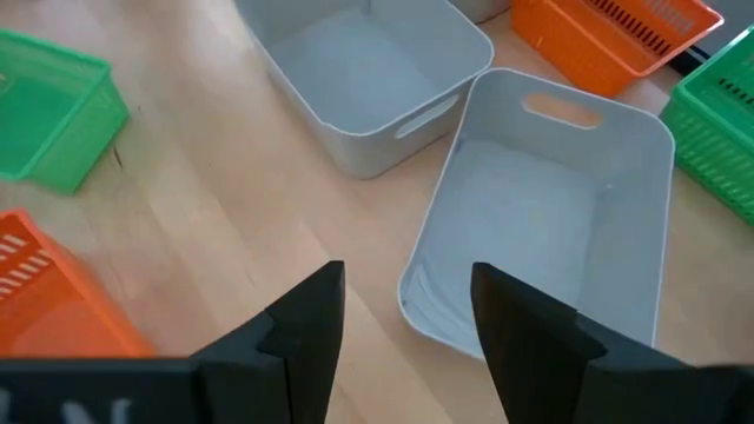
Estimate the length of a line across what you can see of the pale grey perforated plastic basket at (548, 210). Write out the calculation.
True size ≈ 16.0 cm
Edge pixels: (435, 195), (663, 266)
Apparent size = √((663 − 435)² + (266 − 195)²) = 239 px
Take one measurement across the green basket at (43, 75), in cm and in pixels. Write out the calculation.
True size ≈ 11.4 cm
Edge pixels: (64, 48), (64, 193)
Apparent size = 193 − 48 = 145 px
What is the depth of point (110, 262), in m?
0.297
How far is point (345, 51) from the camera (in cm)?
38.2
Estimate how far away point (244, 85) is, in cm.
36.5
